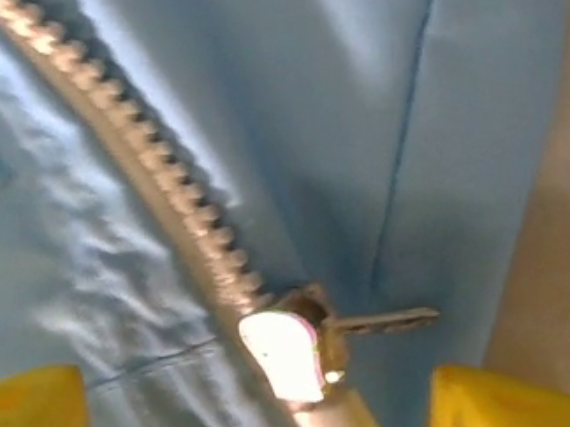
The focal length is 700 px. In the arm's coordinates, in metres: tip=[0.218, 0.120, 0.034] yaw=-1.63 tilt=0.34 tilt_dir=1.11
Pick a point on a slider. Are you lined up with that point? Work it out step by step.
Slider: at (292, 355)
Where the gripper would land: (267, 380)
Error right in the picture ≈ 0.004 m
Error up in the picture ≈ 0.004 m
Picture right, in the arm's axes = (cos(yaw), sin(yaw)) = (cos(-1.63), sin(-1.63)) = (-0.059, -0.998)
Picture up, in the arm's axes = (-sin(yaw), cos(yaw)) = (0.998, -0.059)
Move = error right · picture right + error up · picture up = 0.004 · (-0.059, -0.998) + 0.004 · (0.998, -0.059) = (0.004, -0.004) m
Target = tip + move = (0.218, 0.120) + (0.004, -0.004) = (0.222, 0.116) m
Length of the move = √(0.004² + (-0.004)²) = 0.006 m
Lined up (within 0.02 m)? 0.006 < 0.02, so yes
